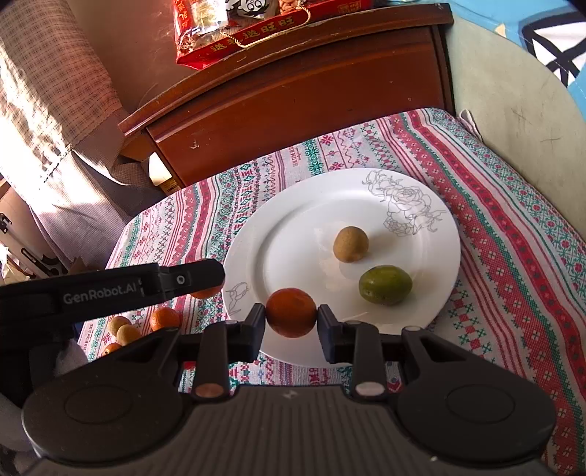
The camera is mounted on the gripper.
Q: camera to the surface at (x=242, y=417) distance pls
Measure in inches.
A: 1.9 in.
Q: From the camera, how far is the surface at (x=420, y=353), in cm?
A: 6.9 cm.
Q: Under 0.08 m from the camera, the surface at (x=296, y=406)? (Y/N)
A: Y.
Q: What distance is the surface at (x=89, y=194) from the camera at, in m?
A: 0.479 m.
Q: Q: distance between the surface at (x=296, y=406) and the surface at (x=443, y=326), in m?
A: 0.145 m.
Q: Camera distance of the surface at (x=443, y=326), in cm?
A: 15.4 cm.
